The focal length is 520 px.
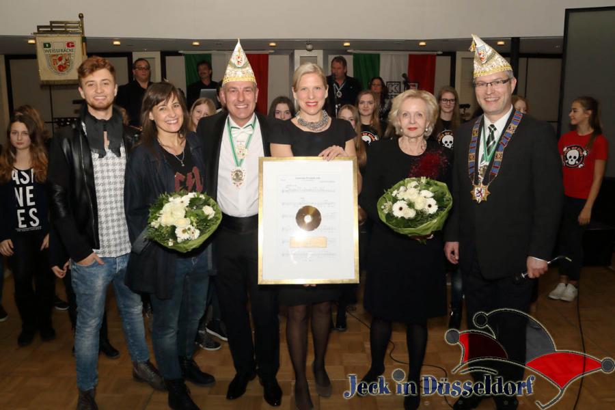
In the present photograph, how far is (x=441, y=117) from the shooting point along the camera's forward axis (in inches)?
181

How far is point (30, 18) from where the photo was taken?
7316 mm

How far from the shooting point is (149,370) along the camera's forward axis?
126 inches

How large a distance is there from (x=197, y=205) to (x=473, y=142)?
1.48m

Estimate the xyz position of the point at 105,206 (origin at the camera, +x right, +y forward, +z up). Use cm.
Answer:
(-106, 272, -1)

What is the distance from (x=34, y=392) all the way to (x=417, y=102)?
2.89 meters

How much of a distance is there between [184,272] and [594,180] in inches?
152

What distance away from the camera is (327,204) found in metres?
2.62

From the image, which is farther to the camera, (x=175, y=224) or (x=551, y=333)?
(x=551, y=333)

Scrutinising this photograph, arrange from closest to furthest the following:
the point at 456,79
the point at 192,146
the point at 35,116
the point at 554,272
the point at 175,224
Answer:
the point at 175,224, the point at 192,146, the point at 35,116, the point at 554,272, the point at 456,79

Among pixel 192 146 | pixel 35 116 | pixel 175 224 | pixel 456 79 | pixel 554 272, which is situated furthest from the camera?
pixel 456 79

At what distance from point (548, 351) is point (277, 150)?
2.50 meters

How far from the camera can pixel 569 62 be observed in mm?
6121

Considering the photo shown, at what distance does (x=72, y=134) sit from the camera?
2.62 metres

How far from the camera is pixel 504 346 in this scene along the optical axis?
9.28 ft

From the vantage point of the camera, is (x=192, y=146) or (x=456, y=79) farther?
(x=456, y=79)

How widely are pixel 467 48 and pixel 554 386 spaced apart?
7525 mm

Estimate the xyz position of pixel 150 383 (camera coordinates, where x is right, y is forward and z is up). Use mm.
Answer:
(-971, 3203, -1102)

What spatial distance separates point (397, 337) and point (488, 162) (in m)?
1.80

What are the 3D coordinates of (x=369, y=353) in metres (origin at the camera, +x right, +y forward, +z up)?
(0.45, 3.73, -1.07)

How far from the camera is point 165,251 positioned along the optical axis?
8.90 ft

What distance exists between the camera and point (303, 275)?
2.59 meters
